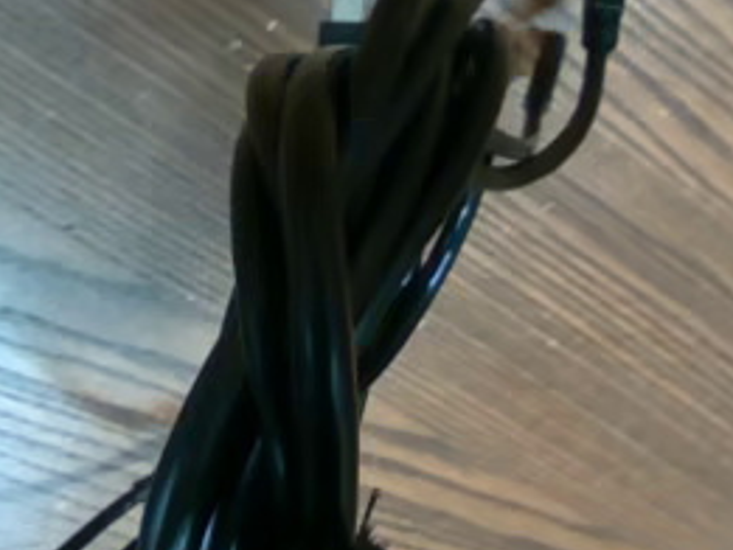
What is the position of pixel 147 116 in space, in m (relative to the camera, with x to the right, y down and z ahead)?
(-0.058, -0.042, 0.239)

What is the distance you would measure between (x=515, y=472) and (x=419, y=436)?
37 mm

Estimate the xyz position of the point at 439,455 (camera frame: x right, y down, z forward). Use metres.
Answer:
(0.023, 0.059, 0.297)

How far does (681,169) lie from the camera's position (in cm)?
26.8

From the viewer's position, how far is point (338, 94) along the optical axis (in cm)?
10.1

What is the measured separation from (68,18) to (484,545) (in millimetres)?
215

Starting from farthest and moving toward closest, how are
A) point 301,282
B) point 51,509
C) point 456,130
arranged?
point 51,509 > point 456,130 > point 301,282

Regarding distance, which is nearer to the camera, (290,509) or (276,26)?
(290,509)

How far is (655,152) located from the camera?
0.264 meters

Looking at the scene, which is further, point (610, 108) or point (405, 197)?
point (610, 108)

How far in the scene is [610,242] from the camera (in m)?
0.274

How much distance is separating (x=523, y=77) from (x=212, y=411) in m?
0.179

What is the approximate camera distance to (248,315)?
9.0 cm

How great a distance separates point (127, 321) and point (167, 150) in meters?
0.053

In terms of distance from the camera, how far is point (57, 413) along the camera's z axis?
0.270 m

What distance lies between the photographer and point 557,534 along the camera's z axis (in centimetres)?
31.8

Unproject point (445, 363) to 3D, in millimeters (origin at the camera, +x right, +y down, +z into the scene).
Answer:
(24, 27, 283)

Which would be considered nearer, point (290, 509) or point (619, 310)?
point (290, 509)

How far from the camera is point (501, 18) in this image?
0.242 metres

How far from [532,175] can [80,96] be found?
126 millimetres

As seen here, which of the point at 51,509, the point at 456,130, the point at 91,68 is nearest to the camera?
the point at 456,130

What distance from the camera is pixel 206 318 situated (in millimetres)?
265

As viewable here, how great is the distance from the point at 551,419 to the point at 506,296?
1.93 inches
